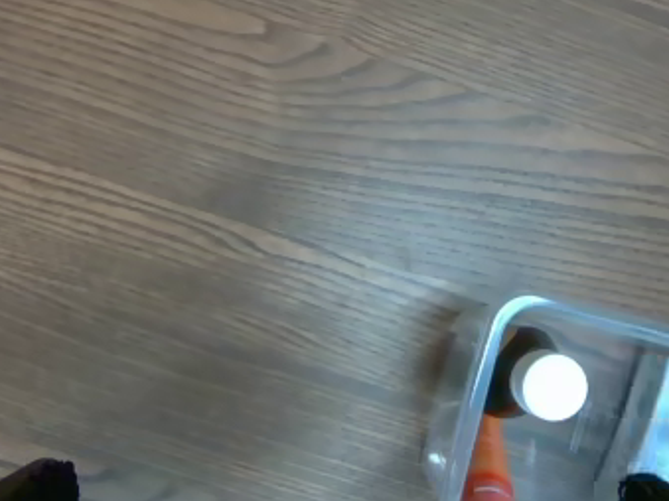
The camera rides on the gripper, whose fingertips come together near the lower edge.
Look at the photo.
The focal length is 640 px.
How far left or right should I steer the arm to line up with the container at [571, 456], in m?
Right 0.14 m

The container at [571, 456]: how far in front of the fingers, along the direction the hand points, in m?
0.24 m

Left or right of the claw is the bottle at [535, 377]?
Right

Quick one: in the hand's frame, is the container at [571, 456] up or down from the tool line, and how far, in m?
Down 0.21 m

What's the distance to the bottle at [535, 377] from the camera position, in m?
0.28 m

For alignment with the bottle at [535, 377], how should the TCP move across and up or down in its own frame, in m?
Right 0.08 m / down 0.09 m

